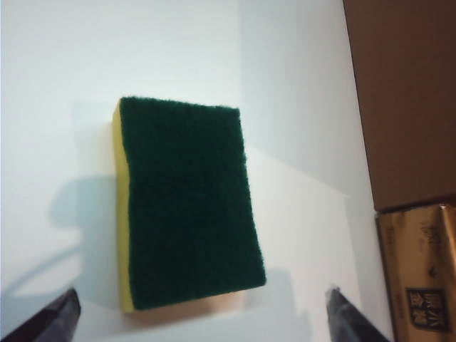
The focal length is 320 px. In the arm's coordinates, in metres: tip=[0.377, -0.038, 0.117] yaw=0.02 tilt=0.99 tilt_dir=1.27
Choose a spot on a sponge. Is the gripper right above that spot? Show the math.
Sponge: pixel (187, 241)
Spot straight below the gripper: (154, 304)
Error right in the picture: about 0.013 m
Error up in the picture: about 0.029 m
Picture right, in the arm's axes = (cos(yaw), sin(yaw)) = (cos(0.02), sin(0.02)) = (1.000, 0.020)
Picture up, in the arm's axes = (-sin(yaw), cos(yaw)) = (-0.020, 1.000)
Move = error right * picture right + error up * picture up = 0.013 * (1.000, 0.020) + 0.029 * (-0.020, 1.000) = (0.012, 0.029) m
New position = tip + move = (0.377, -0.038) + (0.012, 0.029) = (0.389, -0.009) m
Distance to move = sqrt(0.012^2 + 0.029^2) = 0.031 m
Lined up (within 0.02 m)? 0.031 >= 0.02, so no
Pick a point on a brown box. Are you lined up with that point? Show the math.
Brown box: pixel (402, 39)
Spot straight below the gripper: (154, 304)
Error right in the picture: about 0.168 m
Error up in the picture: about 0.202 m
Picture right, in the arm's axes = (cos(yaw), sin(yaw)) = (cos(0.02), sin(0.02)) = (1.000, 0.020)
Picture up, in the arm's axes = (-sin(yaw), cos(yaw)) = (-0.020, 1.000)
Move = error right * picture right + error up * picture up = 0.168 * (1.000, 0.020) + 0.202 * (-0.020, 1.000) = (0.164, 0.205) m
New position = tip + move = (0.377, -0.038) + (0.164, 0.205) = (0.541, 0.167) m
Distance to move = sqrt(0.164^2 + 0.205^2) = 0.263 m
Lined up (within 0.02 m)? 0.263 >= 0.02, so no
